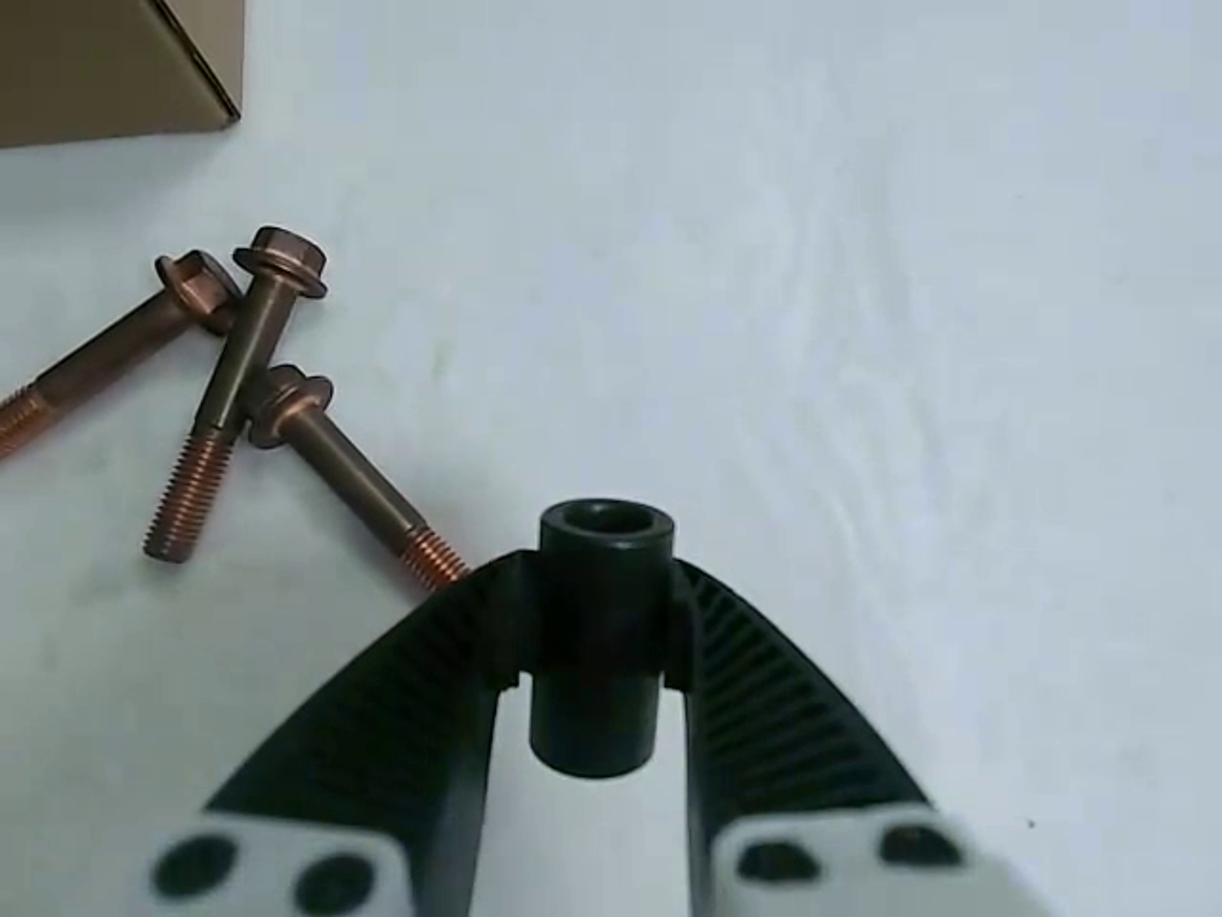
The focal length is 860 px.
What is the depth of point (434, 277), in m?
0.203
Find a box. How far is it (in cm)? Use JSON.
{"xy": [90, 67], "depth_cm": 18.8}
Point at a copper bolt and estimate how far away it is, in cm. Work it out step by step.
Location: (287, 402)
Edge pixels: (264, 375), (402, 562)
Apparent span = √((402 − 264)² + (562 − 375)²) = 232 px
Physical span ≈ 5.0 cm
Distance = focal length × physical span ÷ apparent span = 860 × 5.0 ÷ 232 = 18.5 cm
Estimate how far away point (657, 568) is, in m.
0.128
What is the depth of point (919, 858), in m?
0.074
